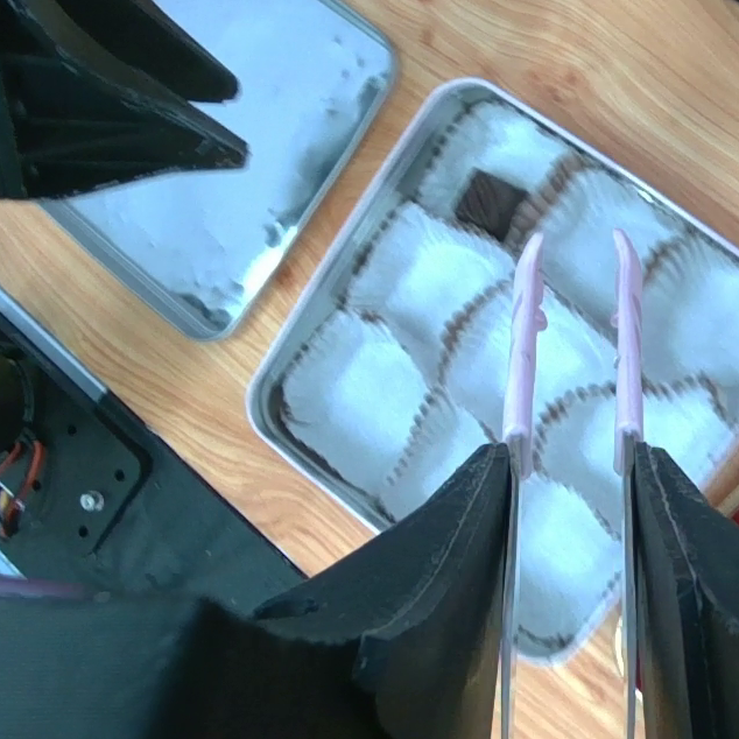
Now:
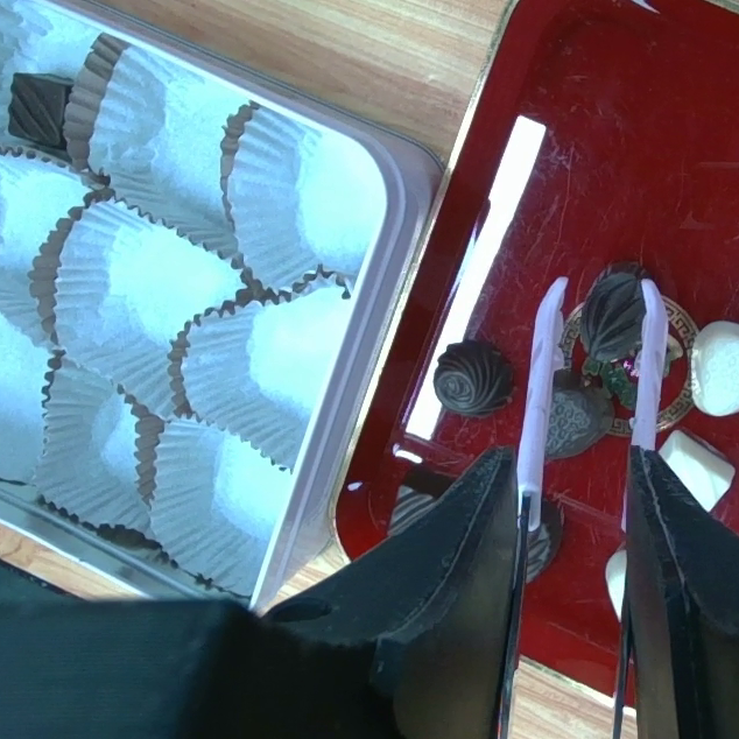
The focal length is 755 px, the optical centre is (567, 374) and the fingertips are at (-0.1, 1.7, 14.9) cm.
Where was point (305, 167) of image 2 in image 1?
[694, 293]
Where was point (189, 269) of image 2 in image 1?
[582, 350]
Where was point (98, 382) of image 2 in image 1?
[460, 423]
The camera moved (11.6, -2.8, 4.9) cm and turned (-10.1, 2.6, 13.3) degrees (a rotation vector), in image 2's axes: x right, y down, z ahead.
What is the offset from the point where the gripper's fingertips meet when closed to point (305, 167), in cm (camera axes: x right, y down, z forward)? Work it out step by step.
In image 1: (694, 293)
Lens distortion: small
Without the rotation = (694, 293) rotated by (10.1, -2.6, -13.3) degrees = (625, 132)
Shift in x = 625 − 305 = 320 px
Pixels from centre = 625 − 567 = 58 px
Depth = (focal length × move right − pixels from centre × move ahead) / shift = (755 × 11.6 − 58 × 4.9) / 320 = (8758 − 284.2) / 320 = 8473.8 / 320 = 26.5 cm
Right of the camera = (x − centre x) × depth / focal length = (305 − 567) × 26.5 / 755 = -9.2 cm
Down from the camera = (y − centre y) × depth / focal length = (167 − 374) × 26.5 / 755 = -7.3 cm
Offset = (right, down, depth) − fingertips = (-9.2, -7.3, 26.5) − (-0.1, 1.7, 14.9) = (-9.1, -9.0, 11.6) cm
Between the fingers? no
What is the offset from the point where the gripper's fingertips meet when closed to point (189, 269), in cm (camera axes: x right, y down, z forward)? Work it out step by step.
In image 1: (582, 350)
Lens distortion: small
Without the rotation = (582, 350) rotated by (10.1, -2.6, -13.3) degrees = (526, 217)
Shift in x = 526 − 189 = 337 px
Pixels from centre = 526 − 567 = -41 px
Depth = (focal length × move right − pixels from centre × move ahead) / shift = (755 × 11.6 − (-41) × 4.9) / 337 = (8758 − (-200.9)) / 337 = 8958.9 / 337 = 26.6 cm
Right of the camera = (x − centre x) × depth / focal length = (189 − 567) × 26.6 / 755 = -13.3 cm
Down from the camera = (y − centre y) × depth / focal length = (269 − 374) × 26.6 / 755 = -3.7 cm
Offset = (right, down, depth) − fingertips = (-13.3, -3.7, 26.6) − (-0.1, 1.7, 14.9) = (-13.2, -5.4, 11.7) cm
Between the fingers? no
